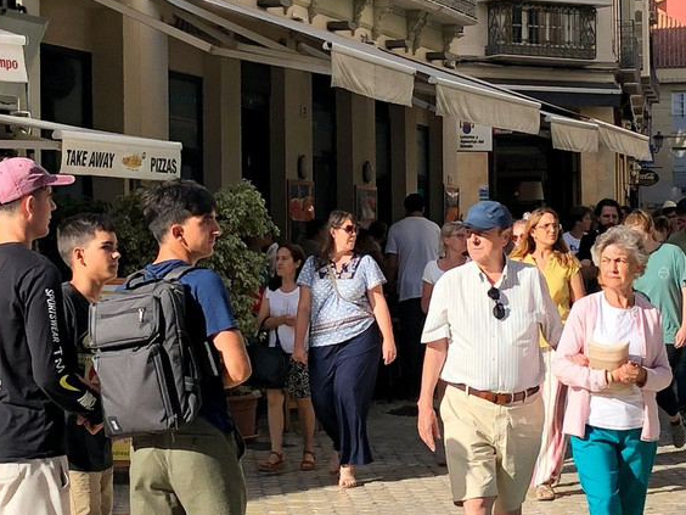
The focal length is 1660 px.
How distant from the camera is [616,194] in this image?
40.7 meters

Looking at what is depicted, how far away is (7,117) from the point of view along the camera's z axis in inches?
480

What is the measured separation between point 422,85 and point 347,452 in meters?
5.37

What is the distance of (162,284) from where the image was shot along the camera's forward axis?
5157mm

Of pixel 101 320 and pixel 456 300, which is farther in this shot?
pixel 456 300

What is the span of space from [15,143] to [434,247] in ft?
19.4

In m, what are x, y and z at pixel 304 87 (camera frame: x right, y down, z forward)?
(-0.50, -2.21, 21.53)

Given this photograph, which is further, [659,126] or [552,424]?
[659,126]

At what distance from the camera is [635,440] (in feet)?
22.9

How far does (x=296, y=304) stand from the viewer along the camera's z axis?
1250 centimetres

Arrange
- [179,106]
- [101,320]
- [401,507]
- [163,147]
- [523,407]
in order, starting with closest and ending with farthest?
[101,320] → [523,407] → [401,507] → [163,147] → [179,106]

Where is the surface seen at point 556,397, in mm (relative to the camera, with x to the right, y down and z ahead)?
(1321, 865, 10319)

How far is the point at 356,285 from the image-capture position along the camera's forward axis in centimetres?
1090

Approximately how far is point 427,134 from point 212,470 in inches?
879

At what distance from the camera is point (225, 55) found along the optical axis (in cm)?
1586

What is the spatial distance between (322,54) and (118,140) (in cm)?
517

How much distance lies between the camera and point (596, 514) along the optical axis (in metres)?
6.79

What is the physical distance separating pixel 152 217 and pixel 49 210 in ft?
1.26

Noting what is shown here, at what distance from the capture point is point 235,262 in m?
12.0

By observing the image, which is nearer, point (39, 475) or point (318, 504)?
point (39, 475)

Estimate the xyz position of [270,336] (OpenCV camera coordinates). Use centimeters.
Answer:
(-54, 59, 1246)

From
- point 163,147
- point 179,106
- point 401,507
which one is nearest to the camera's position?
point 401,507

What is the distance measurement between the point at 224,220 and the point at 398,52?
11.9 meters
